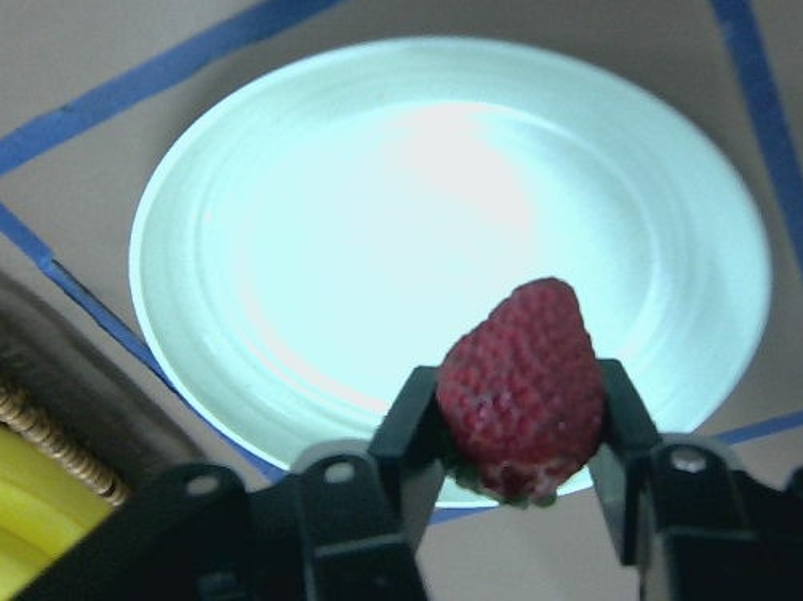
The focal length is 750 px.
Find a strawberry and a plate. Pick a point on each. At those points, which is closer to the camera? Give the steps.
Strawberry: pixel (520, 384), depth ≈ 12.8 cm
Plate: pixel (349, 210), depth ≈ 23.3 cm
Comparison: 12.8 < 23.3
Answer: strawberry
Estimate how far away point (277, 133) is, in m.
0.208
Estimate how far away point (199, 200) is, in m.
0.219
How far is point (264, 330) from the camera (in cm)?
26.0
